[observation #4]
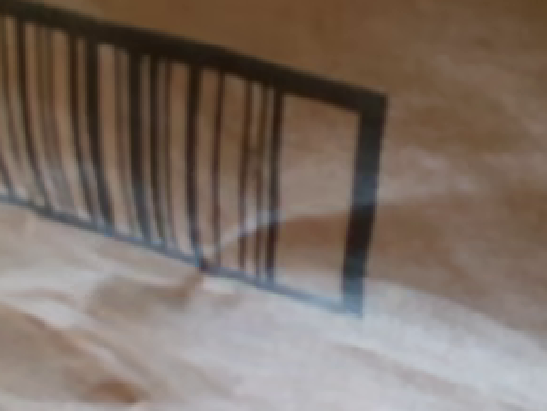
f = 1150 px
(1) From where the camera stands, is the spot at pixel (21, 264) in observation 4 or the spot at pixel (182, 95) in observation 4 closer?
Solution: The spot at pixel (182, 95) in observation 4
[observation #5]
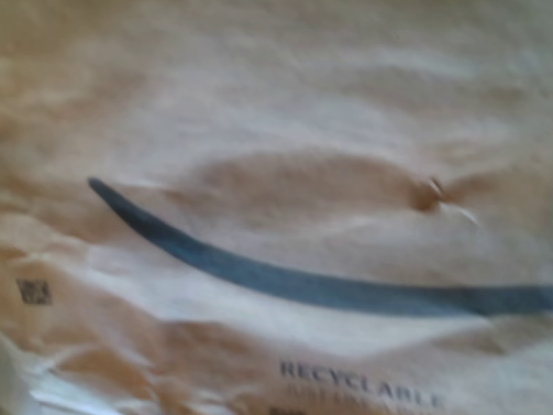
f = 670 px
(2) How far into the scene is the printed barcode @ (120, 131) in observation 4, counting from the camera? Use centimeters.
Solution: 15.4 cm
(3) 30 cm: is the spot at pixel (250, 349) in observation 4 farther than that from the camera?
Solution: No
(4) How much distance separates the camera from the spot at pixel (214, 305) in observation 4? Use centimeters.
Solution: 17.3 cm
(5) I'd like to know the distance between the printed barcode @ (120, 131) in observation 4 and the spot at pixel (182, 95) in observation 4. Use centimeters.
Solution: 1.2 cm
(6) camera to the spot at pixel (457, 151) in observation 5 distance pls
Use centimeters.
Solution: 25.5 cm
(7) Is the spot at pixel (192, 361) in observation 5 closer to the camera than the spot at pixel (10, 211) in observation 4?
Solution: No
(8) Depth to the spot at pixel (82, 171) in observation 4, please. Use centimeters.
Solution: 16.2 cm
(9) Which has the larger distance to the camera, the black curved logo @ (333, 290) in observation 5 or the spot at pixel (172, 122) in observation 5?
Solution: The black curved logo @ (333, 290) in observation 5
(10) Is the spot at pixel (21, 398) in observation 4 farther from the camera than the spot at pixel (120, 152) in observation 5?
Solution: No
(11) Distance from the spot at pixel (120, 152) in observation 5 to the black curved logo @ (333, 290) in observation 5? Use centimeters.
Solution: 11.9 cm
